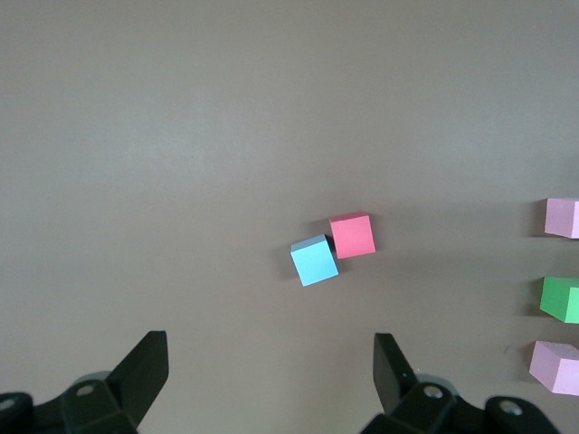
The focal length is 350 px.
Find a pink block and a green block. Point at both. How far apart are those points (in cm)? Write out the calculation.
Pink block: pixel (350, 228), depth ≈ 54.5 cm
Green block: pixel (559, 300), depth ≈ 57.1 cm
Gap across the image ≈ 36.9 cm
Depth gap = 57.1 - 54.5 = 2.6 cm
Total distance = sqrt(gap across the image^2 + depth gap^2) = sqrt(36.9^2 + 2.6^2) = 37.0 cm
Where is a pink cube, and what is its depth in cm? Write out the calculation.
Pixel: (555, 361)
Edges: (553, 391), (558, 344)
Size in pixels = sqrt((558 - 553)^2 + (391 - 344)^2) = 47 px
True size ≈ 8.4 cm
Depth = focal length * true size / size in pixels = 350 * 8.4 / 47 = 62.6 cm
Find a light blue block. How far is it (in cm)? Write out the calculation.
Pixel: (312, 257)
Edges: (306, 239), (321, 280)
Size in pixels = sqrt((321 - 306)^2 + (280 - 239)^2) = 44 px
True size ≈ 7.0 cm
Depth = focal length * true size / size in pixels = 350 * 7.0 / 44 = 55.7 cm
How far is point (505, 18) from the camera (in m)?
0.558
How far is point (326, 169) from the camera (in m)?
0.593
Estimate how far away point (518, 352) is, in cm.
63.0
